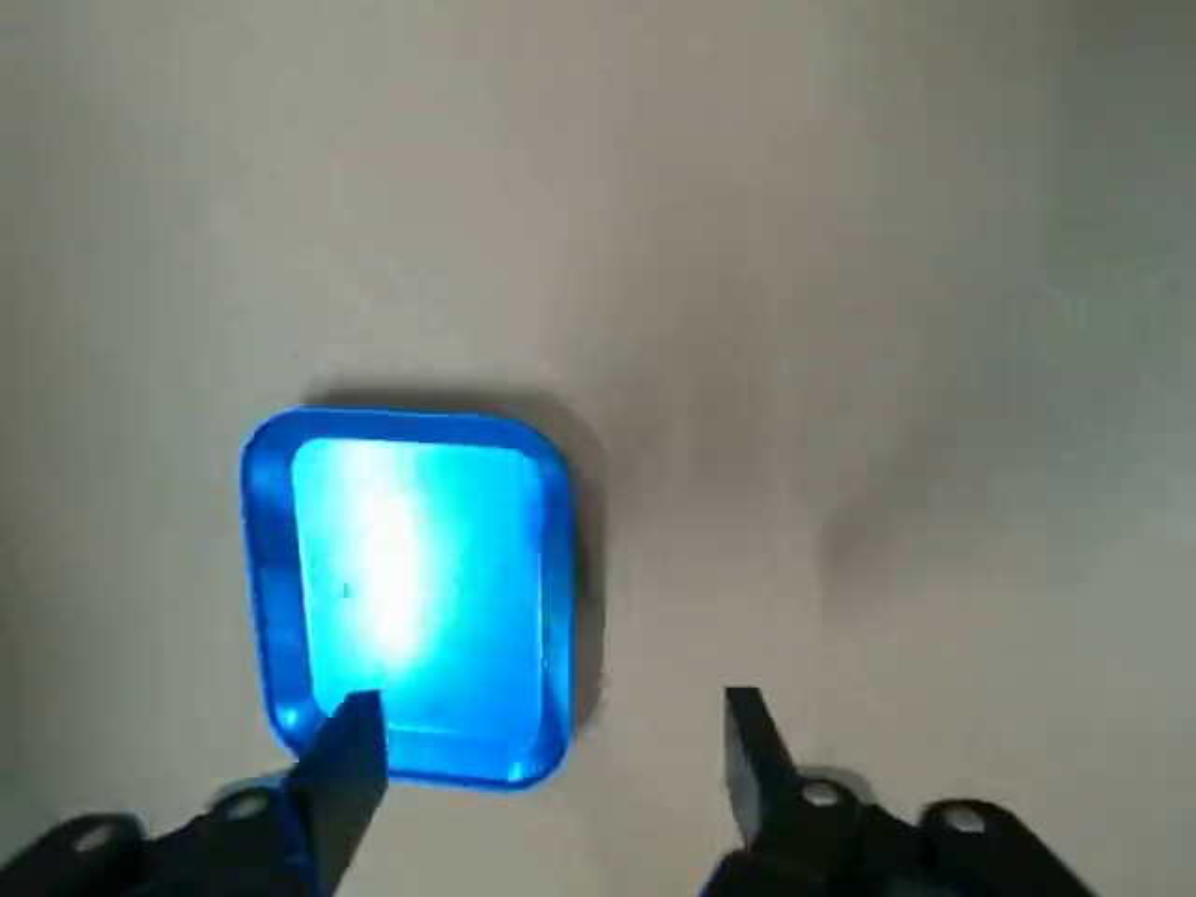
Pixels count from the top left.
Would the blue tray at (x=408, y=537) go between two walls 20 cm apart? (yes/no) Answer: yes
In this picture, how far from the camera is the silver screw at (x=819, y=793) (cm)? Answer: approximately 10 cm
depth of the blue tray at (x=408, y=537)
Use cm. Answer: approximately 20 cm
